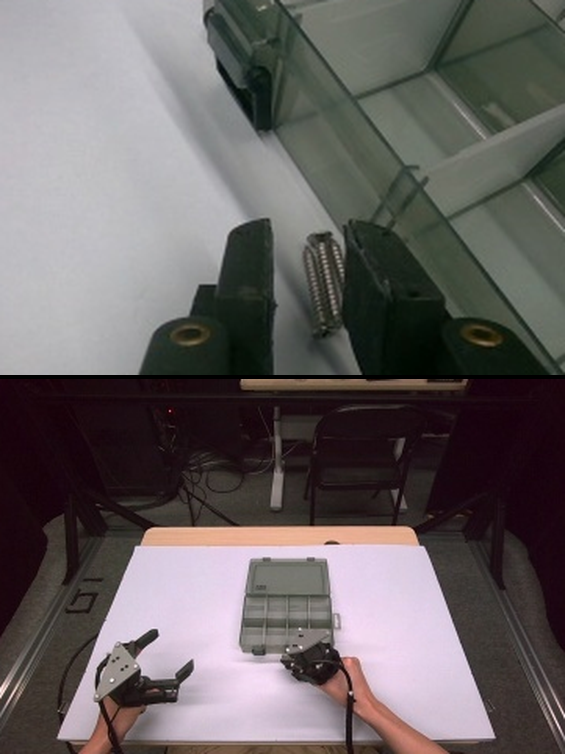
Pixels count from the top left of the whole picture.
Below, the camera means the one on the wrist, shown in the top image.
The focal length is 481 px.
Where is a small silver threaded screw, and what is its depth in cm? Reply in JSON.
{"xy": [325, 278], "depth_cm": 11.9}
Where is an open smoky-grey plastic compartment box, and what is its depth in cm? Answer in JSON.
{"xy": [508, 142], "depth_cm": 10.2}
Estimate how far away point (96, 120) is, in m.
0.140
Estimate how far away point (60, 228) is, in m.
0.124
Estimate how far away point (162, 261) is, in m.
0.123
